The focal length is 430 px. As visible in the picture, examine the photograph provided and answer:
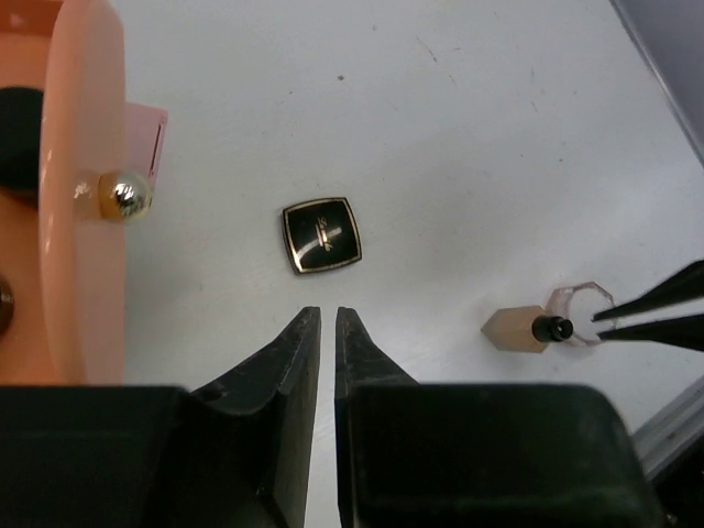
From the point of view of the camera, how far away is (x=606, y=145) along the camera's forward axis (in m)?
0.52

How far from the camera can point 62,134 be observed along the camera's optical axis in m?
0.13

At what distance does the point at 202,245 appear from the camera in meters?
0.39

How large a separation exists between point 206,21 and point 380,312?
0.33m

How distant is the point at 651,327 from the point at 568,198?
30.4cm

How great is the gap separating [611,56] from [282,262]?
1.637 ft

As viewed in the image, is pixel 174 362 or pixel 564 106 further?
pixel 564 106

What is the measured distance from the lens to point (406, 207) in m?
0.44

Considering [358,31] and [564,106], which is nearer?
[358,31]

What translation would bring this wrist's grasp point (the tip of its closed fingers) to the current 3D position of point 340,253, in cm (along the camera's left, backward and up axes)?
(-0.2, -25.0, 3.0)

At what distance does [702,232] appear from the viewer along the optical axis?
1.765 ft

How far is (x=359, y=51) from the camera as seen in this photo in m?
0.46

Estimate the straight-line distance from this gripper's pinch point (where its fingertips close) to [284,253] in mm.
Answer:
264

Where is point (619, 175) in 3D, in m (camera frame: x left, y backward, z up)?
(-0.336, -0.520, 0.113)

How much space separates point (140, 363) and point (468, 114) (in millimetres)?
416

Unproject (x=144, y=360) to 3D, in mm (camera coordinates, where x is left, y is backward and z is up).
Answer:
(169, -364, -78)

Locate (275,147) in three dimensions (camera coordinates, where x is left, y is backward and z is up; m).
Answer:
(0.066, -0.419, 0.117)

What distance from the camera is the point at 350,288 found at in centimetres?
41.7

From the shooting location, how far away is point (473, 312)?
1.459 feet

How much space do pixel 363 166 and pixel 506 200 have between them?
166 mm

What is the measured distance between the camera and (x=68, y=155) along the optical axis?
0.14 metres

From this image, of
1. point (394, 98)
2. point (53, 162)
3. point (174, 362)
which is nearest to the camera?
point (53, 162)

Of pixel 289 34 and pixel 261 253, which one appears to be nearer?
pixel 261 253

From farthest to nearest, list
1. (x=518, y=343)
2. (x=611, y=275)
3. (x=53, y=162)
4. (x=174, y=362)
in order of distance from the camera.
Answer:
(x=611, y=275) → (x=518, y=343) → (x=174, y=362) → (x=53, y=162)

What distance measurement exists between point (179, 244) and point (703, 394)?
0.60 meters

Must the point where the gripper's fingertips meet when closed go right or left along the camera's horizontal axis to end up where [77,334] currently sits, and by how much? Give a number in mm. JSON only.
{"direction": "left", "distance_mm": 82}

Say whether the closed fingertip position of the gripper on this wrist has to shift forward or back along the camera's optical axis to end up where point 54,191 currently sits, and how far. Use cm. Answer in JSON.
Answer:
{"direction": "back", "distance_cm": 1.9}
